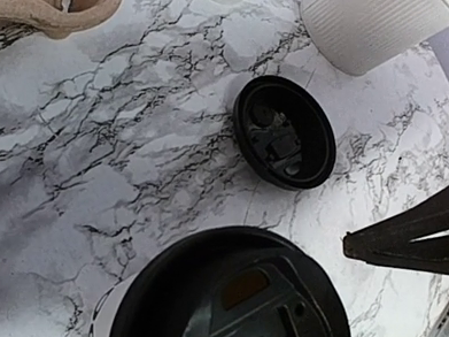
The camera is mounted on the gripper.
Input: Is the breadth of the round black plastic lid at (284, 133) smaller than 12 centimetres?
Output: yes
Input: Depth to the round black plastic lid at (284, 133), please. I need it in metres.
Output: ~0.291 metres
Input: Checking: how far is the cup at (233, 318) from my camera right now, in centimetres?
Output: ~10.6 centimetres
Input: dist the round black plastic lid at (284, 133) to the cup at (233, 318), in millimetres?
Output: ~216 millimetres
